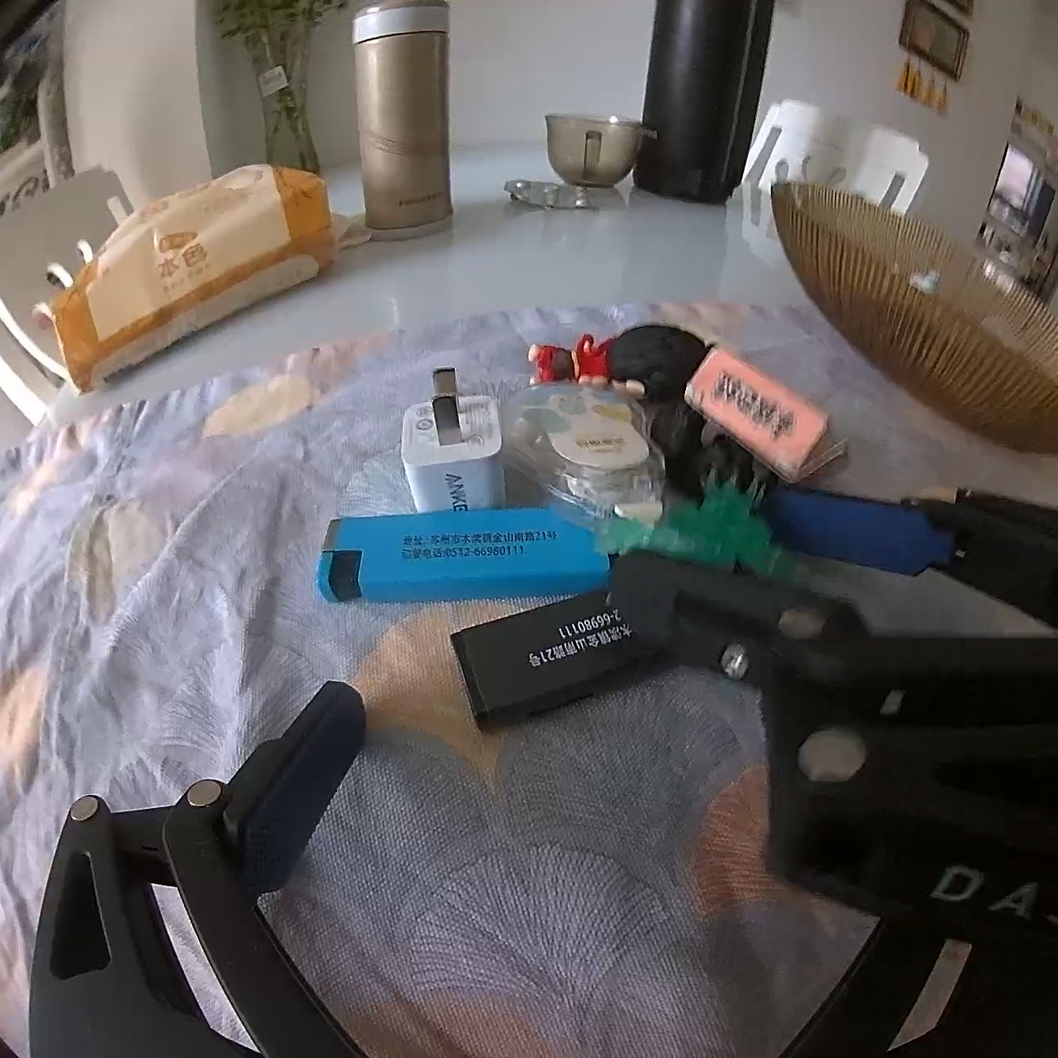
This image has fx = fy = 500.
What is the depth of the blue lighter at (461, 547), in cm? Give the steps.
Physical size ≈ 2.4 cm
Opposite edges: (459, 512), (464, 599)
Size in pixels = √((464 − 459)² + (599 − 512)²) = 87 px
Depth = focal length × physical size / size in pixels = 500 × 2.4 / 87 = 13.8 cm
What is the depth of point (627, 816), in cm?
10.1
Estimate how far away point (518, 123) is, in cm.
64.3
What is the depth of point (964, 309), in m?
0.267
